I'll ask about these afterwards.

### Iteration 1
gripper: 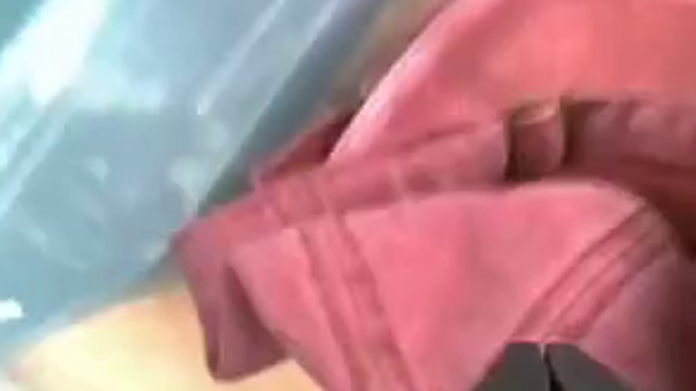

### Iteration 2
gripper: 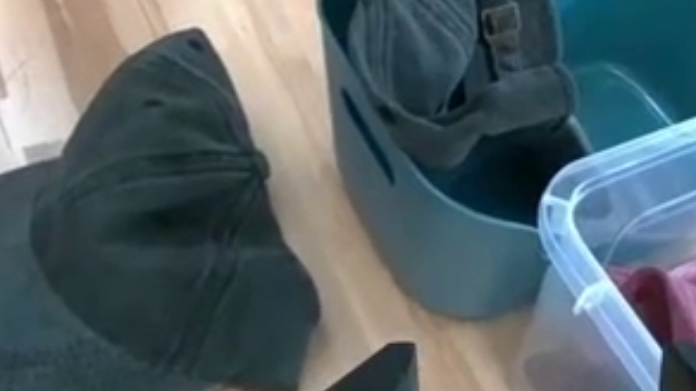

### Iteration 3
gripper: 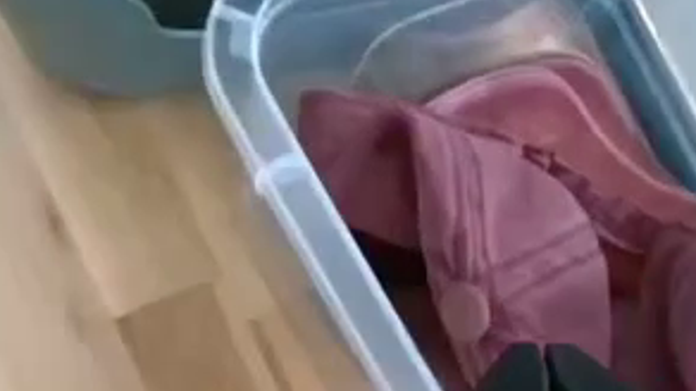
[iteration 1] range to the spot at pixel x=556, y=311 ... 160 millimeters
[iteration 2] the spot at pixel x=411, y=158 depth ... 341 millimeters
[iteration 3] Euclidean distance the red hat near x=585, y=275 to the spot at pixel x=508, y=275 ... 31 millimeters
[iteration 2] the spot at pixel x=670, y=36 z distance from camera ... 508 millimeters
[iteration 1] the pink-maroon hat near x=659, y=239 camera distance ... 172 millimeters
